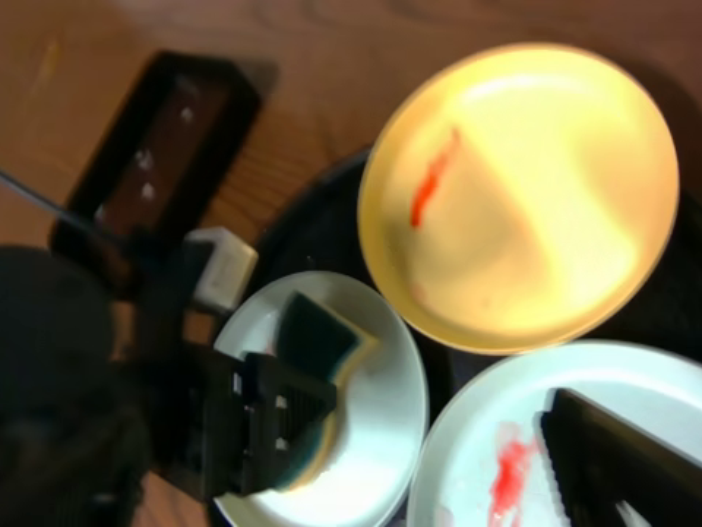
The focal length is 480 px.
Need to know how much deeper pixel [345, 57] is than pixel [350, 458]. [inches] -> 5.2in
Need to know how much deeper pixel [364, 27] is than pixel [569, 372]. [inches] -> 7.7in
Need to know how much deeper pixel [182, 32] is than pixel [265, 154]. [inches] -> 6.3in
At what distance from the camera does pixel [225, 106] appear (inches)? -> 17.5in
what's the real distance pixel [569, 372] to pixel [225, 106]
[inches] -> 14.4in
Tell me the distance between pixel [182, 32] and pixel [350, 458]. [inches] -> 22.6in
